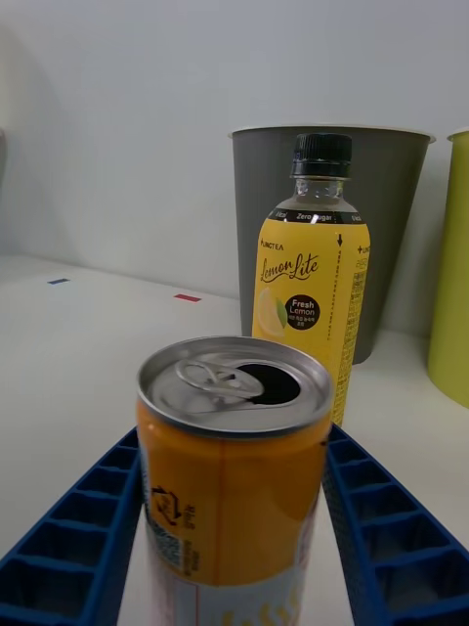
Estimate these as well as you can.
**Tell me the distance between the camera and the surface at x=453, y=175. (in cm) No need to be exact. Don't use digits.**
thirty-two centimetres

**How far is the surface at x=336, y=63 from me, looking through this camera (cm)? No need to be exact. Don't use digits.**
forty-six centimetres

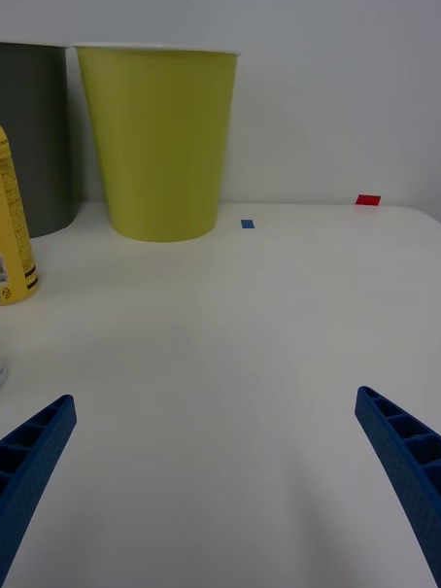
**Tell me the distance between the camera and the surface at x=371, y=309. (in cm) No need to be exact. Don't use digits.**
forty centimetres

**How far is the surface at x=348, y=119 from me, looking through this camera (cm)? No need to be exact. Don't use digits.**
sixty-two centimetres

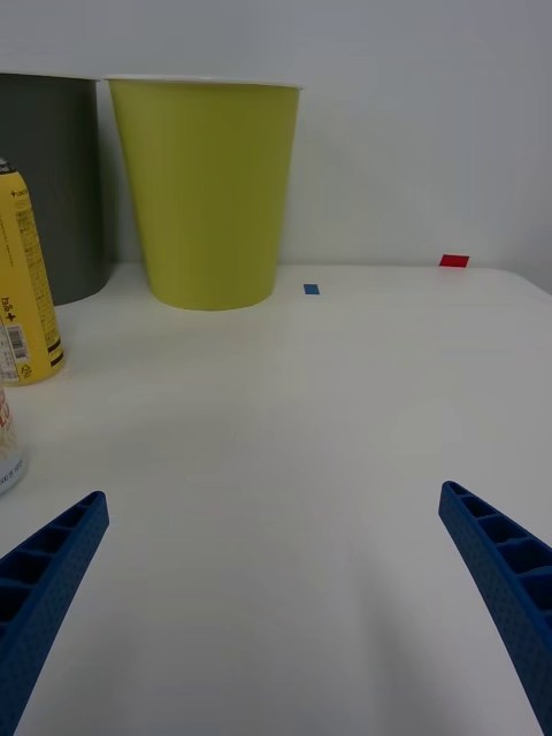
**Tell me the distance between the camera and the surface at x=307, y=212. (in cm) No need to be exact. Don't use digits.**
sixty-five centimetres

**How far is the surface at x=201, y=257 from me, looking through this camera (cm)? No need to be exact. Don't use digits.**
forty-nine centimetres

